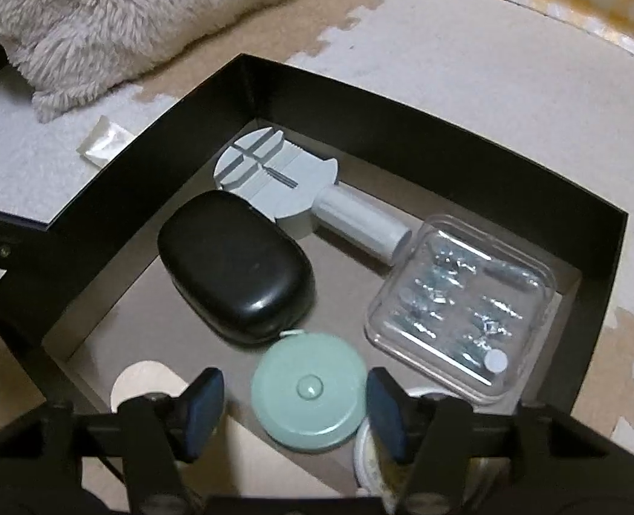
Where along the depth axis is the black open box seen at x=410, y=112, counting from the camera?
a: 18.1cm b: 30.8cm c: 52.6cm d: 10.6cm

a

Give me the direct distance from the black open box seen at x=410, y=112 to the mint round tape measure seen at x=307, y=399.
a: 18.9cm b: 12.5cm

b

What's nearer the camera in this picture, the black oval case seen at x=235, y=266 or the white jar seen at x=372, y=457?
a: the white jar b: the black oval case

a

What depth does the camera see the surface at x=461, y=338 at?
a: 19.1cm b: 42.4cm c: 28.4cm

a

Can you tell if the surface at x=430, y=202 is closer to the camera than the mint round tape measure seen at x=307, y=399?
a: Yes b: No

b

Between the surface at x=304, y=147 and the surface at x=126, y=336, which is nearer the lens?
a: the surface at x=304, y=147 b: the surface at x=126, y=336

b

